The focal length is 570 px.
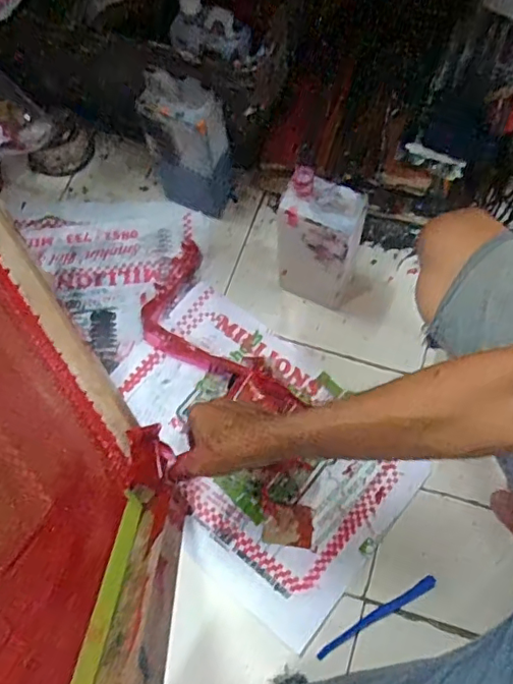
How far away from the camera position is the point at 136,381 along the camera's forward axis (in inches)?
30.94

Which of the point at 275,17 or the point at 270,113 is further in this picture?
the point at 270,113

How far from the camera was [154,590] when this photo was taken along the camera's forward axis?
1.664 ft

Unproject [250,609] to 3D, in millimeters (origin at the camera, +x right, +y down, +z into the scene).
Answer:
(-6, 320, 666)

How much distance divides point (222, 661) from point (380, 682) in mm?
222

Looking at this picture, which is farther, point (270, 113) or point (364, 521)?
point (270, 113)

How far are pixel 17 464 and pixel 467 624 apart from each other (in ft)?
1.748

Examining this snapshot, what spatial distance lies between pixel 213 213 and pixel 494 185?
0.402 metres

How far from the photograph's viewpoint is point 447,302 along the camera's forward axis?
57.6 cm

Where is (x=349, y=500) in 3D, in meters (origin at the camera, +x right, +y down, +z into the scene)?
(0.120, 0.203, 0.711)

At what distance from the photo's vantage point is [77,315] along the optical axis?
0.825 m

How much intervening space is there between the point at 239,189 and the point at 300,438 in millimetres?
498

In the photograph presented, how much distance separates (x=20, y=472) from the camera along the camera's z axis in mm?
474

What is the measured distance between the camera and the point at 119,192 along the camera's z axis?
89.6 cm

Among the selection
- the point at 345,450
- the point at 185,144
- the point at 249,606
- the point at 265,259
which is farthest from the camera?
the point at 265,259

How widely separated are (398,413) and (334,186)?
0.962 feet

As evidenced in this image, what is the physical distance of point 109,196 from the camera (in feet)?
2.937

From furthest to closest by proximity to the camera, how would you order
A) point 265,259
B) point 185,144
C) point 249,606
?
point 265,259 > point 185,144 > point 249,606

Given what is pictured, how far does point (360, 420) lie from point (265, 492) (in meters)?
0.293

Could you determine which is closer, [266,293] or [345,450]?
[345,450]

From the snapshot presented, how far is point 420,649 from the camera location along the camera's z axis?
2.099 ft

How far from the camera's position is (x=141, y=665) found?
420 millimetres

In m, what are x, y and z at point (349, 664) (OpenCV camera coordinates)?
(0.108, 0.375, 0.637)
